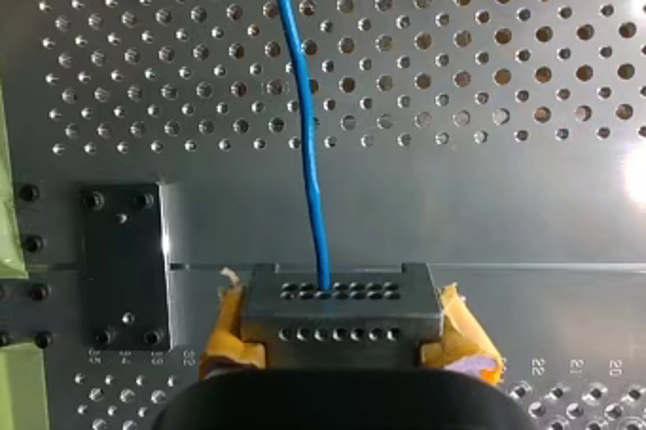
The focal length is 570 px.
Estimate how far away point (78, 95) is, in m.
0.326
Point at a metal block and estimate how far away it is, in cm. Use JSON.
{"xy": [122, 275], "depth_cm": 33.4}
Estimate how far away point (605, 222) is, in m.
0.298
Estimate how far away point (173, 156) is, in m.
0.324
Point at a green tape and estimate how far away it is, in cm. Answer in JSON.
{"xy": [8, 368], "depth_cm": 35.7}
